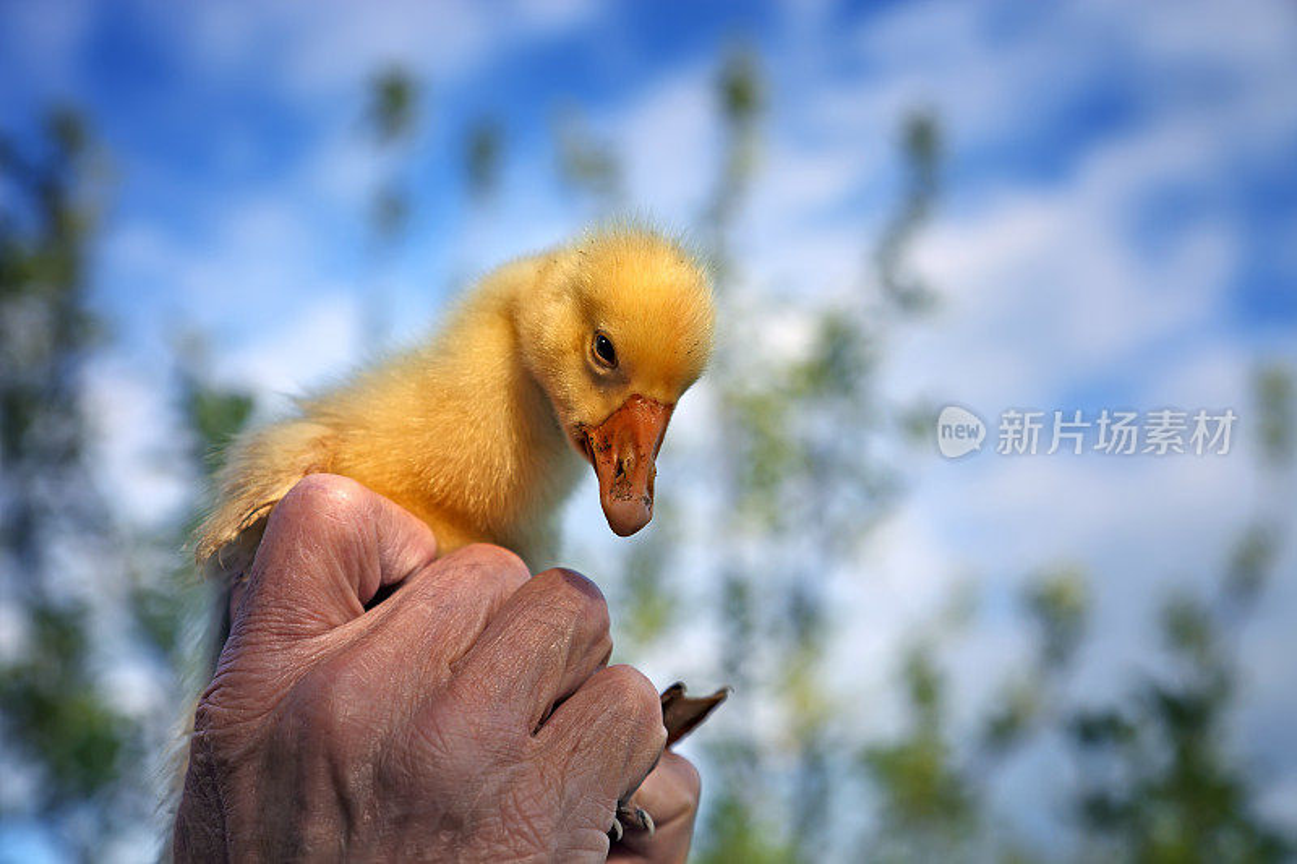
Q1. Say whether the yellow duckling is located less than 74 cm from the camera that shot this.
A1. yep

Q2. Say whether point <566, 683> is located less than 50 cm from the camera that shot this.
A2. yep

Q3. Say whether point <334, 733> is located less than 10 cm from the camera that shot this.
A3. nope

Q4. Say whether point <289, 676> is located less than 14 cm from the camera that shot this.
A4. nope

